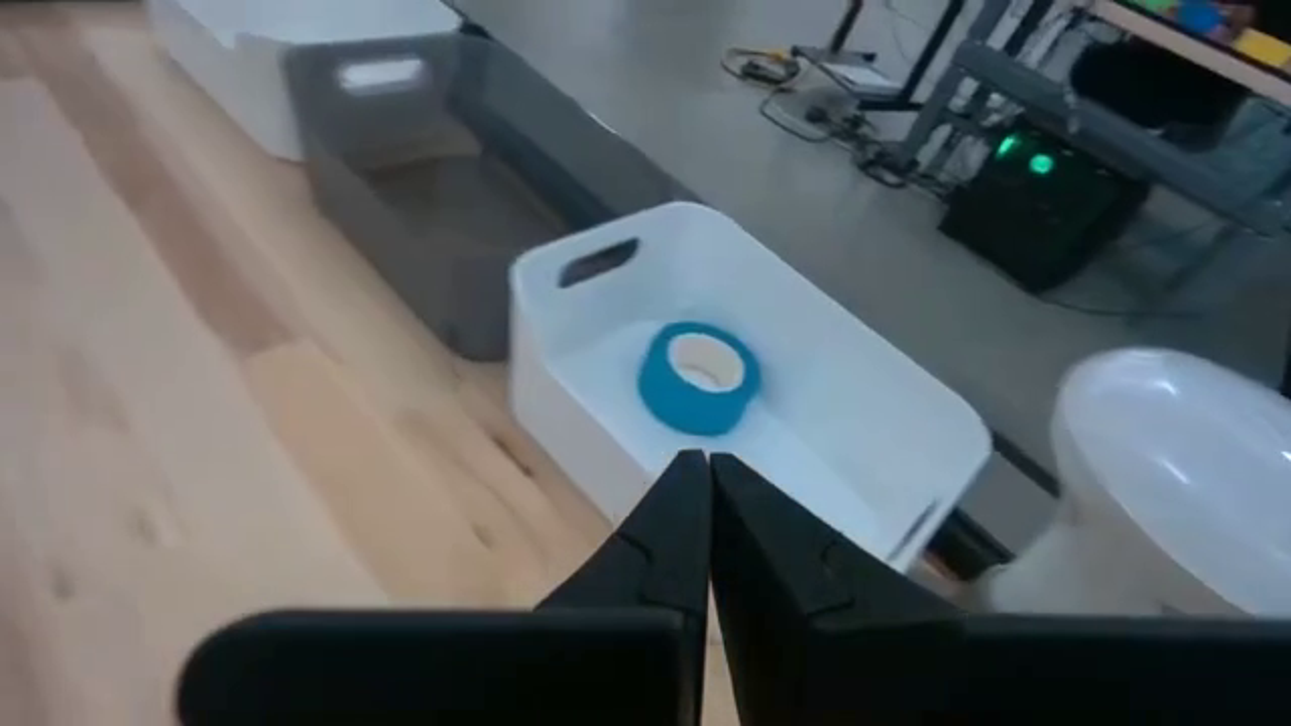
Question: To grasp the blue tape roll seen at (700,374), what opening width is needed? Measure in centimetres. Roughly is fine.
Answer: roughly 6 cm

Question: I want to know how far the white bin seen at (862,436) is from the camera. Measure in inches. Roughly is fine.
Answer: Roughly 13 in from the viewpoint.

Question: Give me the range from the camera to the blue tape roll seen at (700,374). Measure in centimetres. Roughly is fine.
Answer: Approximately 35 cm.

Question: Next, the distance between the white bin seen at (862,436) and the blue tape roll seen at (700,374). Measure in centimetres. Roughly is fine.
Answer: They're about 9 cm apart.

